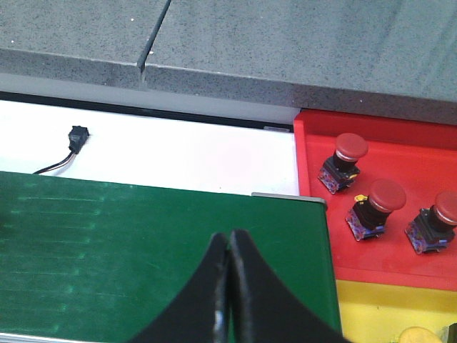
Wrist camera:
Measuring x from the photo's centre, increasing to the left, is the yellow tray at pixel x=376, y=311's horizontal error positive or negative? negative
If the two objects were slid sideways until they lined up along the camera's line of sight, which would be blocked from view, the small black connector at pixel x=78, y=135 or the green conveyor belt at pixel x=97, y=255? the small black connector
Which of the small black connector at pixel x=78, y=135 or the green conveyor belt at pixel x=97, y=255 could the wrist camera touch with a shorter straight move? the green conveyor belt
If the red button at pixel x=388, y=196 is struck on the side facing away from the small black connector at pixel x=78, y=135, which way does it get knocked from the camera's view, left or right? left
Dragging the small black connector at pixel x=78, y=135 to the right in the image: toward the centre or away from the centre? toward the centre
If the green conveyor belt at pixel x=97, y=255's image x-coordinate (increasing rightward) were mistakenly reported using the red button at pixel x=388, y=196's, would the value be too large or too small? too large
